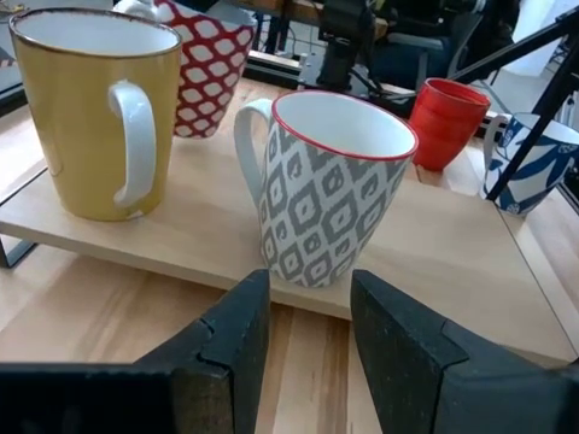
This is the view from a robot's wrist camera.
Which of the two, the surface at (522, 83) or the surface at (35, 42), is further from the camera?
the surface at (522, 83)
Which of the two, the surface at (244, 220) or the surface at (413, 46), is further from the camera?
the surface at (413, 46)
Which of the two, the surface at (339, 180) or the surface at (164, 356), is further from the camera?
the surface at (339, 180)
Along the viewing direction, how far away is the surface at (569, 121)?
65.2 centimeters
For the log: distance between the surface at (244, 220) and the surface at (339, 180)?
12.1 centimeters
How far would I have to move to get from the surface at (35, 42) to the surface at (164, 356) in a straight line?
20.1 centimeters
